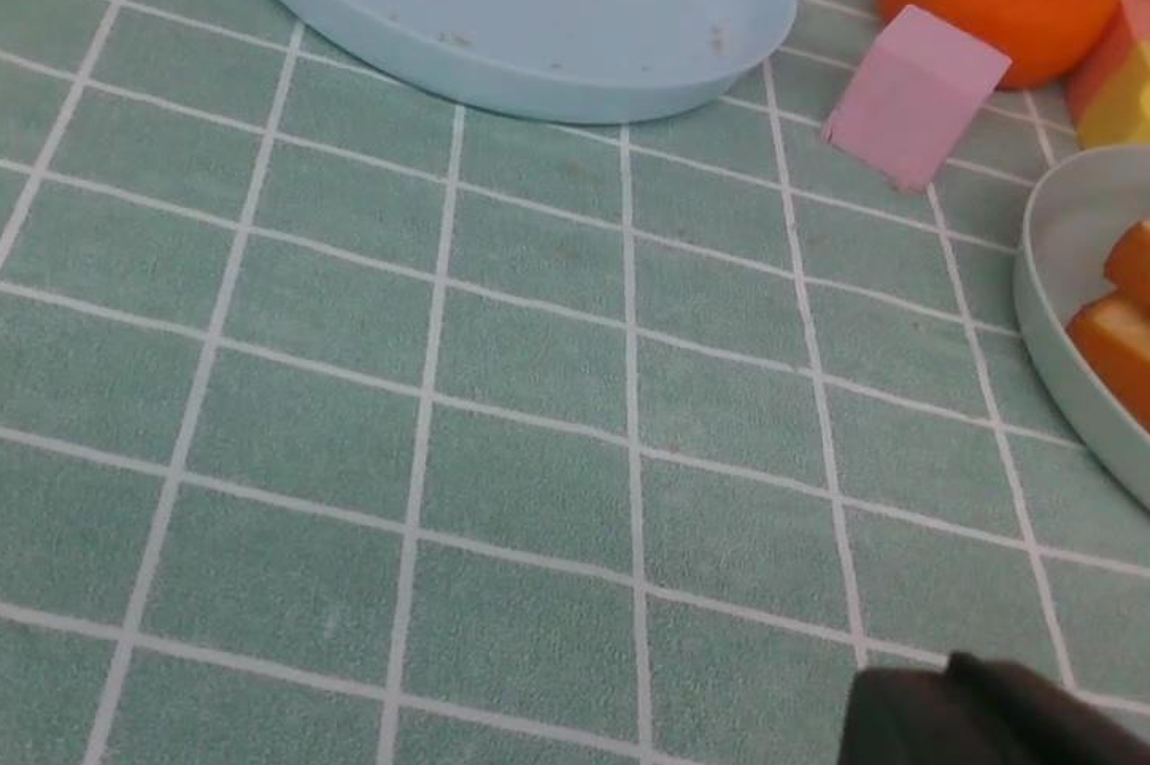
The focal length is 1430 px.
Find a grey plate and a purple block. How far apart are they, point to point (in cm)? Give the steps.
Grey plate: pixel (1106, 189), depth ≈ 42.7 cm
Purple block: pixel (928, 75), depth ≈ 40.9 cm
Offset across the image ≈ 6.6 cm
Depth offset = 42.7 - 40.9 = 1.8 cm
Distance = √(offset across the image² + depth offset²) = √(6.6² + 1.8²) = 6.8 cm
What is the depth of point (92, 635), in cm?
25.6
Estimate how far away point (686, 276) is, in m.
0.38
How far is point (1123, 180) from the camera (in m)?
0.43
